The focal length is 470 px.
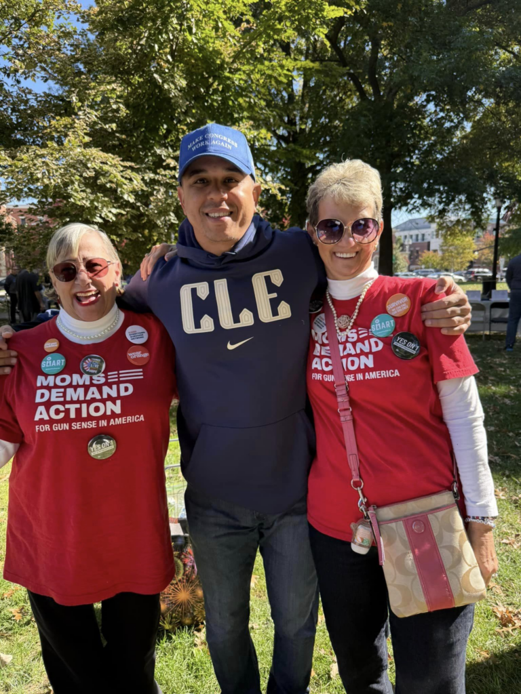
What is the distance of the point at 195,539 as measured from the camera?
226cm

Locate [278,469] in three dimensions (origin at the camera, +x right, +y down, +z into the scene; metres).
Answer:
(0.08, 0.54, 2.07)

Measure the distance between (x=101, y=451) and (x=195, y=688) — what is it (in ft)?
5.69

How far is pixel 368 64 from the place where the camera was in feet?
42.2

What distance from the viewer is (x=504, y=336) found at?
40.6ft

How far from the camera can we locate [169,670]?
2.79 m

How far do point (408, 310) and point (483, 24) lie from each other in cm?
1478

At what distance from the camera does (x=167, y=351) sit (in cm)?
218

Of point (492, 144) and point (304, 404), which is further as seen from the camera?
point (492, 144)

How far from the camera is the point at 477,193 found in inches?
452

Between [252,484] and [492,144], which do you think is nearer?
[252,484]

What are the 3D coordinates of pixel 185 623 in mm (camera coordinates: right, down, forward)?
(-494, 1825, 3107)

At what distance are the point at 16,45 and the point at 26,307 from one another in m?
5.48

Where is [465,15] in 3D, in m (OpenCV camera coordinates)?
(5.25, -8.48, 12.08)

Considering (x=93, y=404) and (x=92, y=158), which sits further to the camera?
(x=92, y=158)

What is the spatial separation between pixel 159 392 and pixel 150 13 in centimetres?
642

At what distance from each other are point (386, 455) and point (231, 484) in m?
0.71

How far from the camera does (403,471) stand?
1.75 metres

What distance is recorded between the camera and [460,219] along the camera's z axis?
1616 centimetres

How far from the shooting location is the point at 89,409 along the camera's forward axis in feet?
6.19

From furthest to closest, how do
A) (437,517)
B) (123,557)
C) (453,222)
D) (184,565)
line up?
(453,222)
(184,565)
(123,557)
(437,517)

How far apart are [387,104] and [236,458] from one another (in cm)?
1191

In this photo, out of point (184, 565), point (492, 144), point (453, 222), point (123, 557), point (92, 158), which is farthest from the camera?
point (453, 222)
